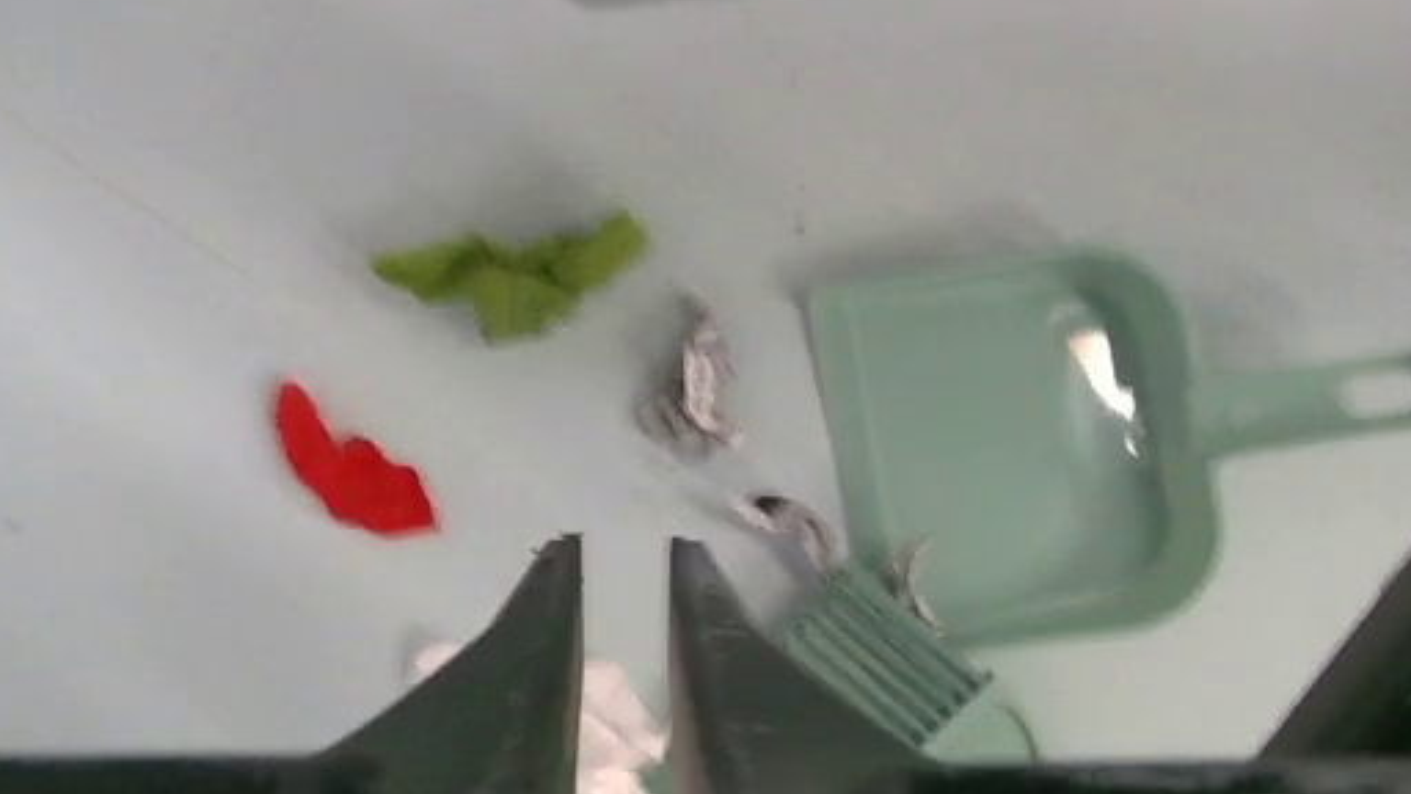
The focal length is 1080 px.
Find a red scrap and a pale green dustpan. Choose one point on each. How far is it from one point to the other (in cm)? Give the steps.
Red scrap: pixel (367, 492), depth ≈ 42.7 cm
Pale green dustpan: pixel (1023, 417), depth ≈ 40.3 cm
Gap across the image ≈ 25.4 cm
Depth gap = 42.7 - 40.3 = 2.4 cm
Distance = √(gap across the image² + depth gap²) = √(25.4² + 2.4²) = 25.5 cm
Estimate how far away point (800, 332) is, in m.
0.414
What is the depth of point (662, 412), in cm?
41.9
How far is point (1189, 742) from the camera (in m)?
0.394
